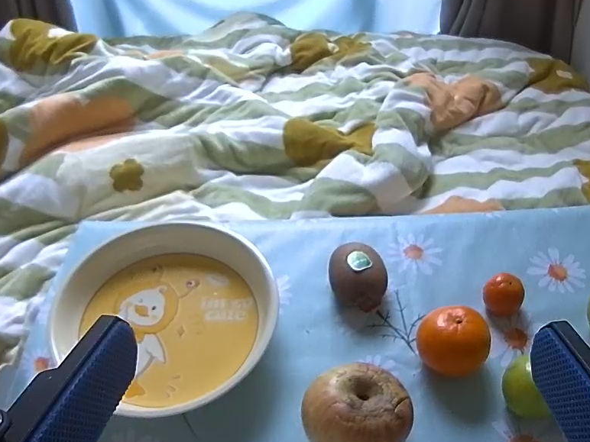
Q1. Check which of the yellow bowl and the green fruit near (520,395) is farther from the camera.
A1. The yellow bowl.

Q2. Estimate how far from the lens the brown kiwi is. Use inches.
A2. 14.9 inches.

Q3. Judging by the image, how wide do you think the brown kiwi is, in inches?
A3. 2.0 inches.

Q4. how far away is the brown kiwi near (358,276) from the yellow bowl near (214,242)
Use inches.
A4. 5.4 inches.

